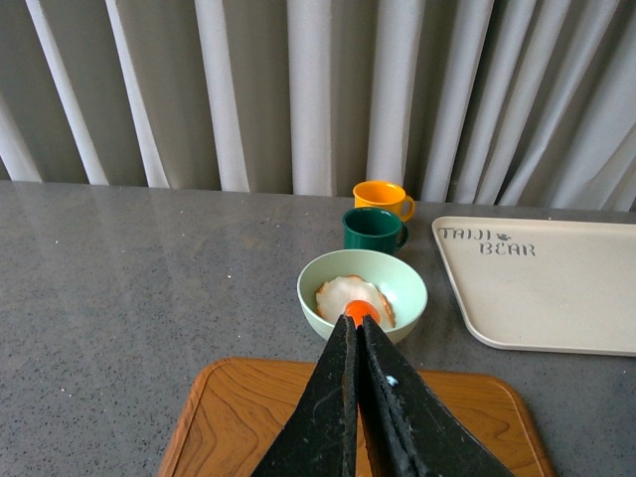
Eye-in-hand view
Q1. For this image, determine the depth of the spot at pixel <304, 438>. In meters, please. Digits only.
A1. 0.06

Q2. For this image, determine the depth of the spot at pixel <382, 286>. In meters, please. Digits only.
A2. 0.45

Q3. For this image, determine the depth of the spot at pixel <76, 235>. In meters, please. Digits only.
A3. 0.58

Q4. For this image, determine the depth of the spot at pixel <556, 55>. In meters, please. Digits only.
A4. 0.55

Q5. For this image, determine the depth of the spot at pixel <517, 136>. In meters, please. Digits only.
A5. 0.61

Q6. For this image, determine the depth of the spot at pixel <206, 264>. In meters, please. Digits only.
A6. 0.52

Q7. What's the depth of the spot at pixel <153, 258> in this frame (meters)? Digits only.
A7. 0.53

